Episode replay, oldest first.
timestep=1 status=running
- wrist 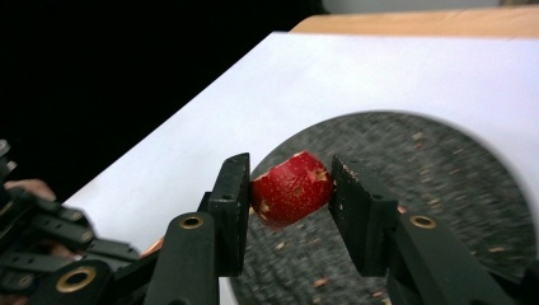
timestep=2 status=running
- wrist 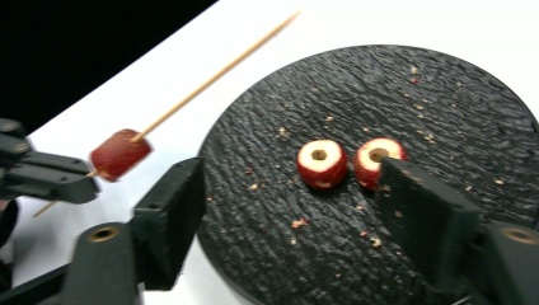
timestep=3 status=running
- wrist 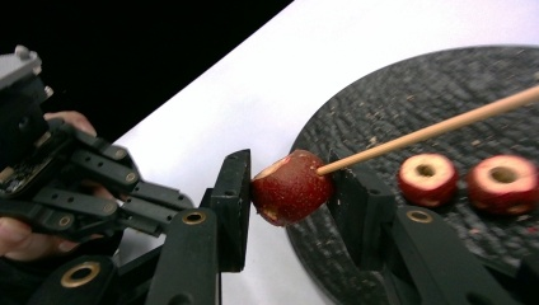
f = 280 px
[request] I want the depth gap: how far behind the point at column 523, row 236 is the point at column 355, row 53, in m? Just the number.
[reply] 0.179
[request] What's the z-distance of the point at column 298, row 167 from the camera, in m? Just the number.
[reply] 0.089
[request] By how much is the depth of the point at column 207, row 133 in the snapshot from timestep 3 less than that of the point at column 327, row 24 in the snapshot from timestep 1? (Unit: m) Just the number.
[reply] 0.154
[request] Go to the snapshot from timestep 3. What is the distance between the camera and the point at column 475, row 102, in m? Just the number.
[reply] 0.187
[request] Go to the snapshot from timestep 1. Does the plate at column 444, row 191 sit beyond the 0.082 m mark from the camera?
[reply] yes
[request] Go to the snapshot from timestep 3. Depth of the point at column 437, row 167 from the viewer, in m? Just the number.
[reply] 0.155
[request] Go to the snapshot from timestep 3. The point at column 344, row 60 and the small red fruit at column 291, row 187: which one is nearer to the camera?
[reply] small red fruit at column 291, row 187
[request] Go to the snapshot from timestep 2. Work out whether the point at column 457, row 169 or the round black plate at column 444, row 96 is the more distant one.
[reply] round black plate at column 444, row 96
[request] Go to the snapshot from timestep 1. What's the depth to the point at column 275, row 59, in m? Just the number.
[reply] 0.489
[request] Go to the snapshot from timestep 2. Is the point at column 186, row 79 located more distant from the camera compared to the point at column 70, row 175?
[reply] yes
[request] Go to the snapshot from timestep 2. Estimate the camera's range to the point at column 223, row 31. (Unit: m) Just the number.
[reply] 0.410
